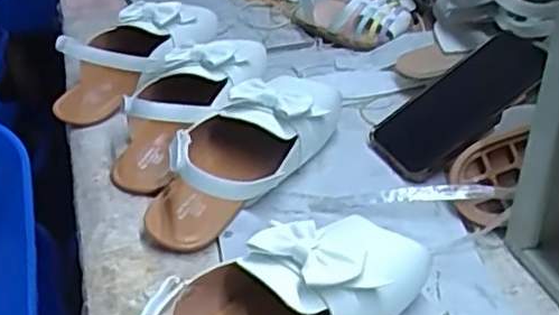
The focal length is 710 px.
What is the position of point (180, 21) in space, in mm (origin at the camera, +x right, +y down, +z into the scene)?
(-97, -134, 693)

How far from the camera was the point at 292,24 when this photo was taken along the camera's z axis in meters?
0.798

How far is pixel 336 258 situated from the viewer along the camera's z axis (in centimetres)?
40.7

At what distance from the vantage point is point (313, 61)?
738 mm

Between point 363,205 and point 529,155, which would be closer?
point 529,155

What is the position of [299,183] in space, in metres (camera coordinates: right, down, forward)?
(0.016, 0.021, 0.567)

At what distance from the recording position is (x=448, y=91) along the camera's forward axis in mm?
593

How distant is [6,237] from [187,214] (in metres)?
0.506

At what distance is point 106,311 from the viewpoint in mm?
452

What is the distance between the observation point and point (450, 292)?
469 mm

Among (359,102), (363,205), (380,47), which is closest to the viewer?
(363,205)

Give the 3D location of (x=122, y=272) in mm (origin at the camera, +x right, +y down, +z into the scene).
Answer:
(-108, 80, 481)

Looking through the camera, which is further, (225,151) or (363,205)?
(225,151)

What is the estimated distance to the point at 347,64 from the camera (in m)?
0.720

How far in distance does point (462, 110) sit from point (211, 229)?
0.221 metres

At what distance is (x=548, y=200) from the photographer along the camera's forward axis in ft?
1.582

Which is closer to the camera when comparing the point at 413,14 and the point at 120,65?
the point at 120,65

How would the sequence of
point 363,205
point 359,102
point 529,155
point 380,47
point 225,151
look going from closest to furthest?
point 529,155 < point 363,205 < point 225,151 < point 359,102 < point 380,47

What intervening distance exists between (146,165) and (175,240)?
0.097 meters

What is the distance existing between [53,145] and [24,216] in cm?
36.0

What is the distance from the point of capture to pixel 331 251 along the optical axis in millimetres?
411

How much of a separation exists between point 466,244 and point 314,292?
0.161 meters

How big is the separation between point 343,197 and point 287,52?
276 millimetres
